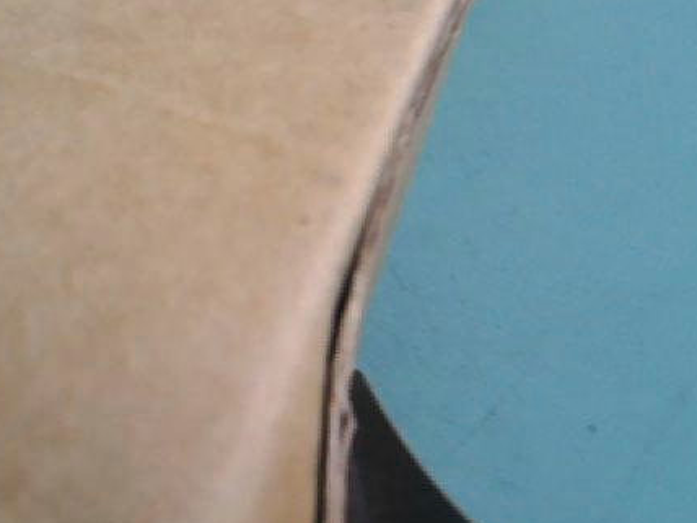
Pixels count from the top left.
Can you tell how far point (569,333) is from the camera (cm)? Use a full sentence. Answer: In camera coordinates, point (569,333) has a depth of 31.8 centimetres.
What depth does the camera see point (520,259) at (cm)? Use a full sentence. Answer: Point (520,259) has a depth from the camera of 32.4 centimetres.
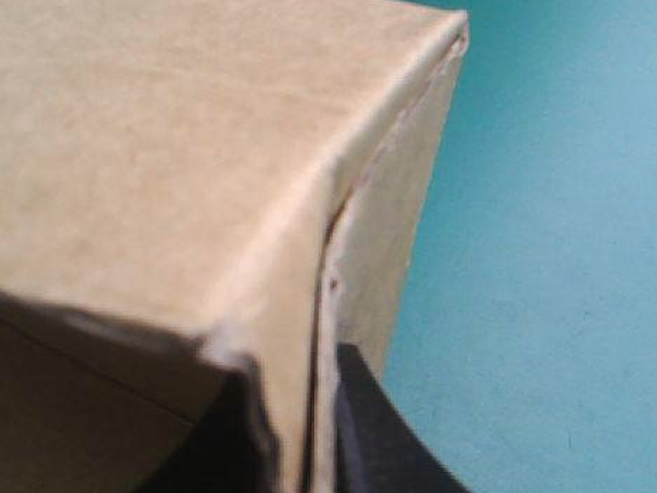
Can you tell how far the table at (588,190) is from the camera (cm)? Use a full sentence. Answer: In camera coordinates, the table at (588,190) has a depth of 32.6 centimetres.
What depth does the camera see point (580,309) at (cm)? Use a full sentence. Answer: Point (580,309) has a depth from the camera of 29.2 centimetres.
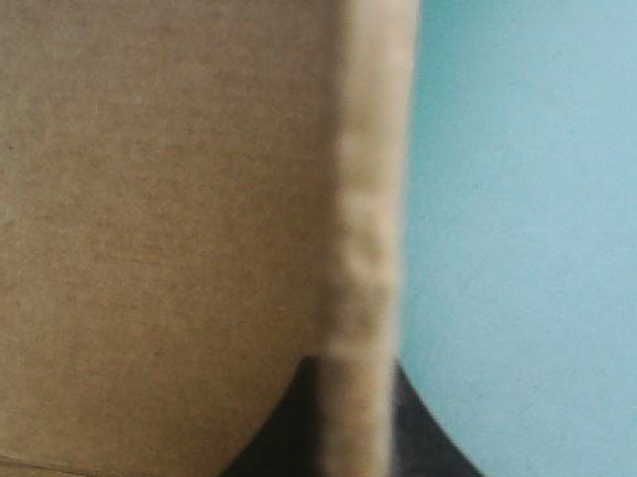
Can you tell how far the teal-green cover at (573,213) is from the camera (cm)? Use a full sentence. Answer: In camera coordinates, the teal-green cover at (573,213) has a depth of 36.3 centimetres.
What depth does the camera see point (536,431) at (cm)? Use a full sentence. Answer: Point (536,431) has a depth from the camera of 32.9 centimetres.
